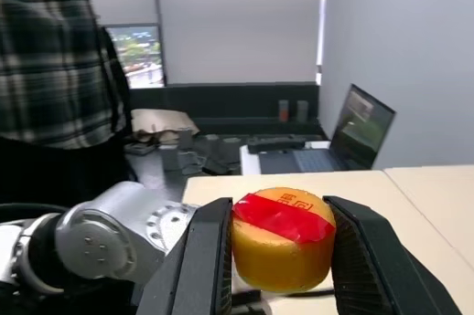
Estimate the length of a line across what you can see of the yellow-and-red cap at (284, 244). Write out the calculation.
Real size: about 2.9 cm
Edge pixels: (284, 187), (284, 292)
Size in the image = 292 - 187 = 105 px
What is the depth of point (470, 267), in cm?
44.1
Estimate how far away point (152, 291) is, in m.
0.065
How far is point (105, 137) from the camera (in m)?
0.747
